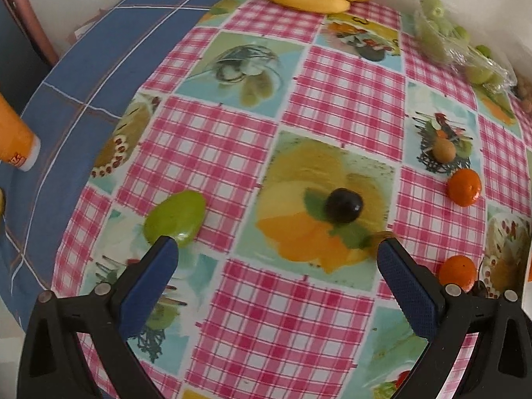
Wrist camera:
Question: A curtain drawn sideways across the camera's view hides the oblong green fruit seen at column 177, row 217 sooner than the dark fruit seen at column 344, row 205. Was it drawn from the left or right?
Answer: left

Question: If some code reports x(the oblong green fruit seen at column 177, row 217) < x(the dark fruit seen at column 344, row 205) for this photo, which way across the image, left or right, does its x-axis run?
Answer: right

